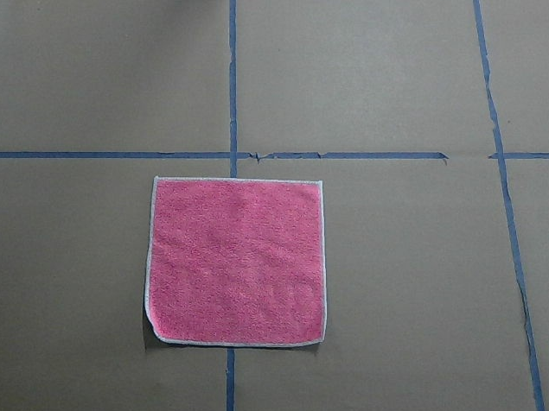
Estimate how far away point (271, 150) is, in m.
0.90
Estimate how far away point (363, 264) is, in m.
0.84
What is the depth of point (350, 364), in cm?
78.8
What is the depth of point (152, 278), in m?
0.83
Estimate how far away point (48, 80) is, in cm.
93.9
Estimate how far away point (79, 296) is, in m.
0.82
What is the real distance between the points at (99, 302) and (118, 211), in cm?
13.4
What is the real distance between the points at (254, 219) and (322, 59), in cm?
29.9
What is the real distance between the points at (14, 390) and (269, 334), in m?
0.34
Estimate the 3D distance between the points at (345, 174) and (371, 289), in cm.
17.6
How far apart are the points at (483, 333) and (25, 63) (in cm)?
78.6
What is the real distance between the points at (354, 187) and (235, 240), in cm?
19.3
